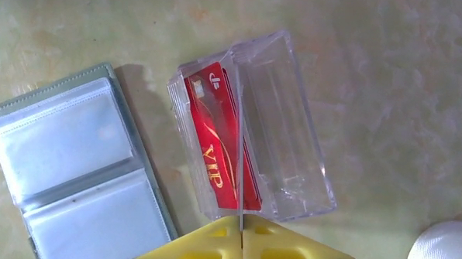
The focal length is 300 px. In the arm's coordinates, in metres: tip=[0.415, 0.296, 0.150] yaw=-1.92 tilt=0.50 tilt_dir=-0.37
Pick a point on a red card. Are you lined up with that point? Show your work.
Red card: at (214, 150)
Spot straight below the gripper: (238, 183)
Gap right in the picture ≈ -0.016 m
Gap up in the picture ≈ 0.019 m
Picture right, in the arm's axes = (cos(yaw), sin(yaw)) = (cos(-1.92), sin(-1.92)) = (-0.342, -0.940)
Picture up, in the arm's axes = (-sin(yaw), cos(yaw)) = (0.940, -0.342)
Move = gap right × picture right + gap up × picture up = -0.016 × (-0.342, -0.940) + 0.019 × (0.940, -0.342) = (0.023, 0.009) m
New position = tip + move = (0.415, 0.296) + (0.023, 0.009) = (0.438, 0.305) m
Length of the move = √(0.023² + 0.009²) = 0.025 m
Lined up (within 0.02 m)? 0.025 ≥ 0.02, so no
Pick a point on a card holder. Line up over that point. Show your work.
Card holder: at (165, 213)
Spot straight below the gripper: (238, 183)
Gap right in the picture ≈ -0.056 m
Gap up in the picture ≈ -0.029 m
Picture right, in the arm's axes = (cos(yaw), sin(yaw)) = (cos(-1.92), sin(-1.92)) = (-0.342, -0.940)
Picture up, in the arm's axes = (-sin(yaw), cos(yaw)) = (0.940, -0.342)
Move = gap right × picture right + gap up × picture up = -0.056 × (-0.342, -0.940) + (-0.029) × (0.940, -0.342) = (-0.008, 0.063) m
New position = tip + move = (0.415, 0.296) + (-0.008, 0.063) = (0.407, 0.359) m
Length of the move = √((-0.008)² + 0.063²) = 0.064 m
Already lined up (within 0.02 m)? 0.064 ≥ 0.02, so no
